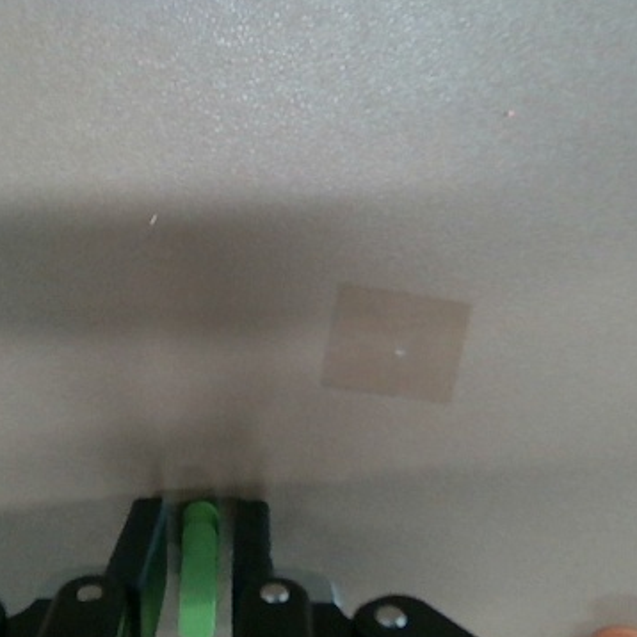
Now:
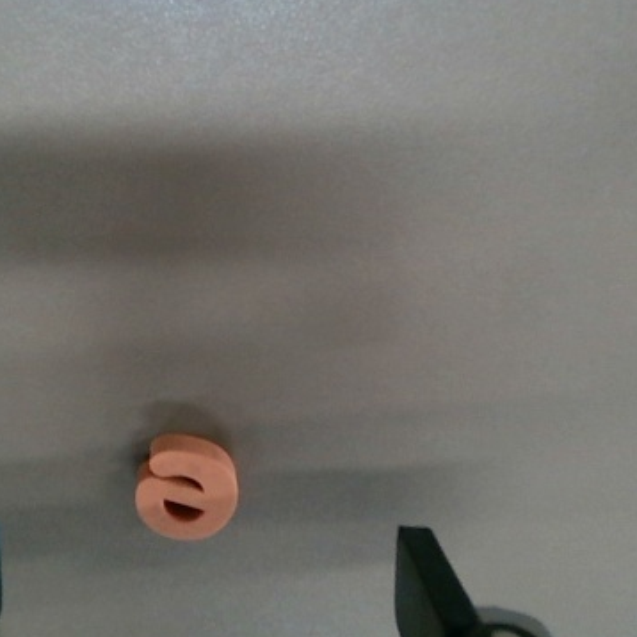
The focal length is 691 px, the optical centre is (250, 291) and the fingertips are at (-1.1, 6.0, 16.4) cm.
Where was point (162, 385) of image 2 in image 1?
[608, 579]
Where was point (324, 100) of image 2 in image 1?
out of view
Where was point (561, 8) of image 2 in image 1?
out of view
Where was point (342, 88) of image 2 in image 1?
out of view
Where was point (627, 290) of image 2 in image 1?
out of view
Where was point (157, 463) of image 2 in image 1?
out of view
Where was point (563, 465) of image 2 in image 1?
out of view
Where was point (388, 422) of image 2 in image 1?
out of view
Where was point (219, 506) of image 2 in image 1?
out of view
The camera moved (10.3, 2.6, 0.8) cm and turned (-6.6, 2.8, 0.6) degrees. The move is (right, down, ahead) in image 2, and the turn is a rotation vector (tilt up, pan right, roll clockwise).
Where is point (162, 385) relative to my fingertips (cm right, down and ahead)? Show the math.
In image 1: (608, 579)
Lens distortion: small
Without the rotation = (608, 579) rotated by (6.6, -2.8, -0.6) degrees = (556, 481)
Parallax in x = 556 - 162 = 394 px
Pixels from centre = 556 - 250 = 306 px
Depth = (focal length * move right - pixels from centre * move ahead) / parallax = (691 * 10.3 - 306 * 0.8) / 394 = (7117.3 - 244.8) / 394 = 6872.5 / 394 = 17.4 cm
Right of the camera = (x - centre x) * depth / focal length = (162 - 250) * 17.4 / 691 = -2.2 cm
Down from the camera = (y - centre y) * depth / focal length = (385 - 291) * 17.4 / 691 = 2.4 cm
Offset = (right, down, depth) - fingertips = (-2.2, 2.4, 17.4) - (-1.1, 6.0, 16.4) = (-1.1, -3.6, 1.0) cm
Between the fingers? no
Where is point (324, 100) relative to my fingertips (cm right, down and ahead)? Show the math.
In image 1: out of view, so can't triangulate
Estimated depth: about 15.0 cm
Right of the camera = (x - centre x) * depth / focal length = (324 - 250) * 15.0 / 691 = 1.6 cm
Down from the camera = (y - centre y) * depth / focal length = (100 - 291) * 15.0 / 691 = -4.1 cm
Offset = (right, down, depth) - fingertips = (1.6, -4.1, 15.0) - (-1.1, 6.0, 16.4) = (2.7, -10.1, -1.4) cm
Between the fingers? no
